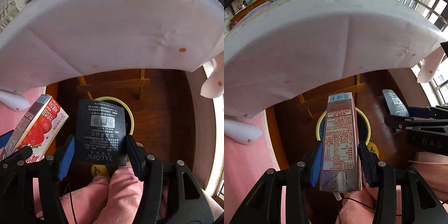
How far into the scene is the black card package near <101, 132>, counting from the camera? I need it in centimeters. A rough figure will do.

11

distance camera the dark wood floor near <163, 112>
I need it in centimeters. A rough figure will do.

65

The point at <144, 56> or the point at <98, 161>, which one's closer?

point at <98, 161>

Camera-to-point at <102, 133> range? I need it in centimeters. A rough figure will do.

11

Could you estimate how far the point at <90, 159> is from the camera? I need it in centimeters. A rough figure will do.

10

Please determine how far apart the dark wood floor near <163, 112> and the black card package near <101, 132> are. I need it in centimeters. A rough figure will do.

65

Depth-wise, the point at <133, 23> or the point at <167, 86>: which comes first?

point at <133, 23>

